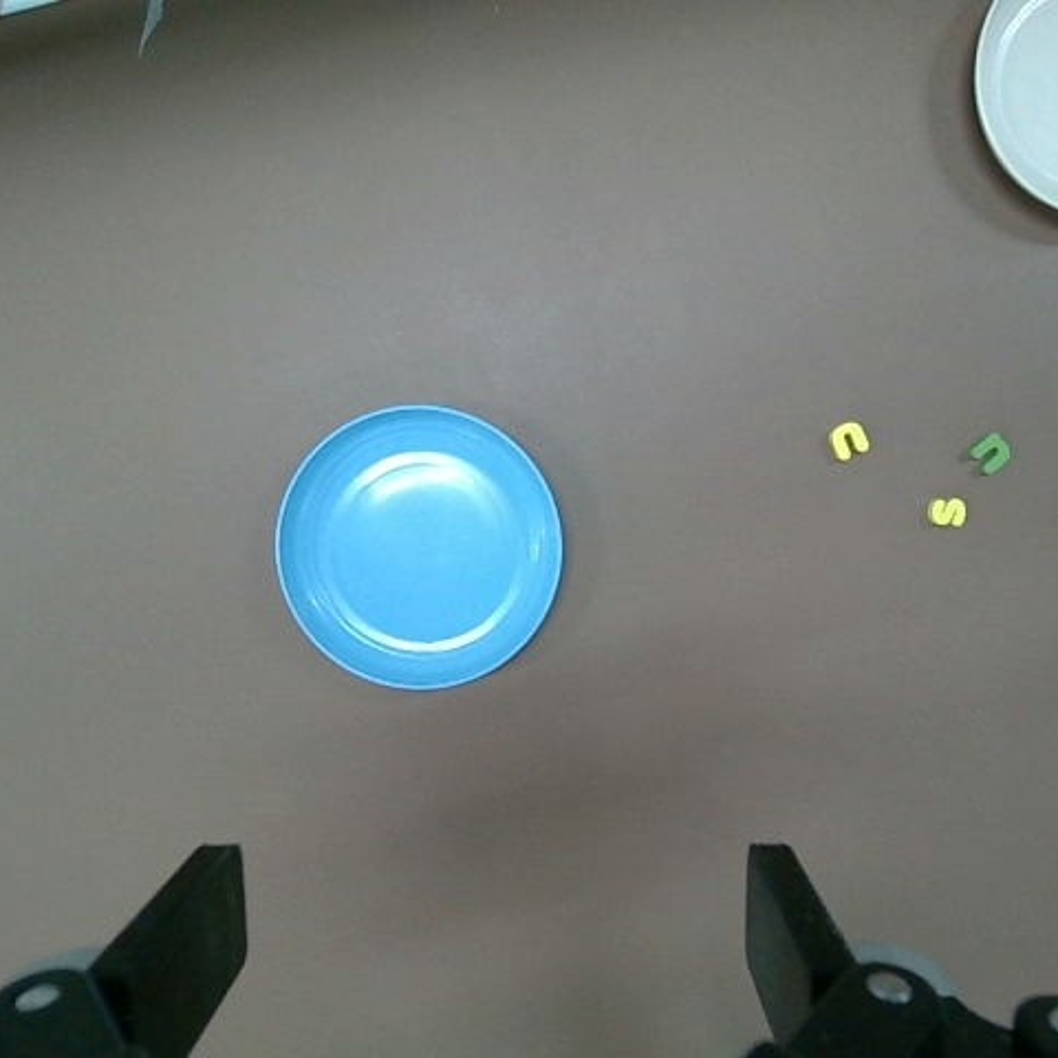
Question: Judging by the image, how wide do you think the blue plate is?
a: 9 cm
b: 4 cm
c: 20 cm
d: 2 cm
Answer: c

Question: depth of the blue plate
a: 41 cm
b: 61 cm
Answer: b

